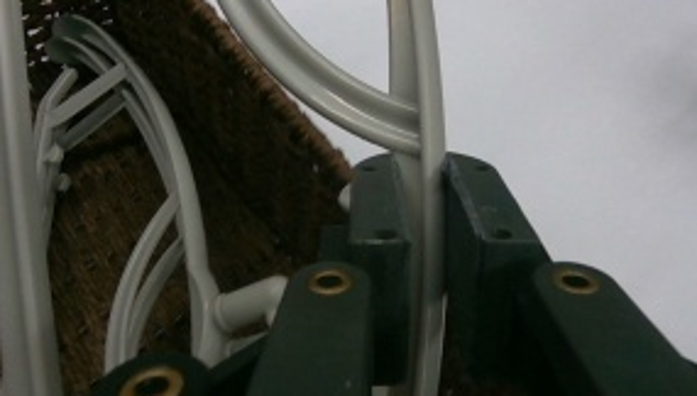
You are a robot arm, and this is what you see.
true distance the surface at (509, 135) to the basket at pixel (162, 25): 250mm.
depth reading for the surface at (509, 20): 458mm.
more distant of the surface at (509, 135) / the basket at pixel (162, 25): The surface at (509, 135).
